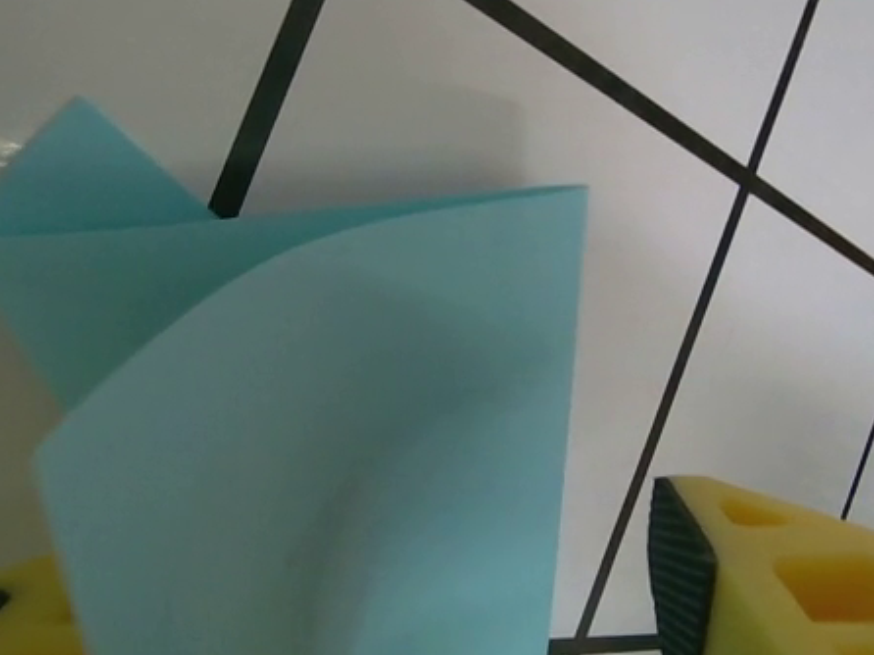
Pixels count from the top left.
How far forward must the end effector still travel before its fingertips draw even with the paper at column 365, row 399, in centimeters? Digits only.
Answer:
1.6
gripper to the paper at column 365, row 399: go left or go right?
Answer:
left
